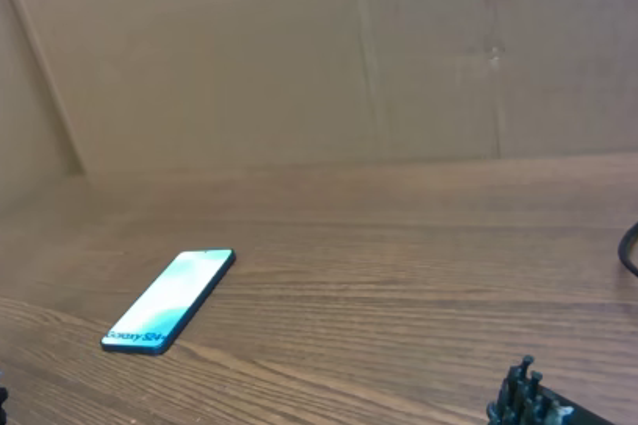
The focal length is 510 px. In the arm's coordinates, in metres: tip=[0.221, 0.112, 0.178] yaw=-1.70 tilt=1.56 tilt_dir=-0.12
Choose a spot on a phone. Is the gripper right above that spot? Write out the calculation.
Phone: at (146, 332)
Where the gripper would land: below the image
Gap right in the image: about -0.155 m
Gap up in the image: about 0.300 m
Image right, in the arm's axes = (cos(yaw), sin(yaw)) = (cos(-1.70), sin(-1.70)) = (-0.129, -0.992)
Image up, in the arm's axes = (-sin(yaw), cos(yaw)) = (0.992, -0.129)
Move = gap right * image right + gap up * image up = -0.155 * (-0.129, -0.992) + 0.300 * (0.992, -0.129) = (0.318, 0.115) m
New position = tip + move = (0.221, 0.112) + (0.318, 0.115) = (0.539, 0.227) m
Length of the move = sqrt(0.318^2 + 0.115^2) = 0.338 m
Lined up (within 0.02 m)? 0.338 >= 0.02, so no
